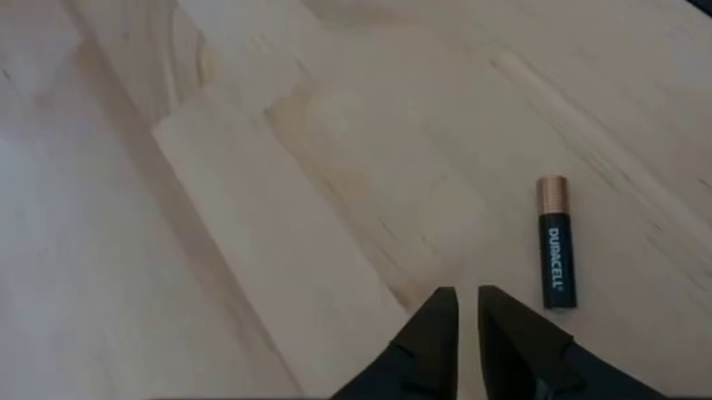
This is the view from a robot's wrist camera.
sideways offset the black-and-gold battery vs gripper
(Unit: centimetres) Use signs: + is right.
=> +3.4
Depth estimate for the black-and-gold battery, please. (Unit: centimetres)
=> 14.1
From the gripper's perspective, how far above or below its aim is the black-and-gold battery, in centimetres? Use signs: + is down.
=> -0.8
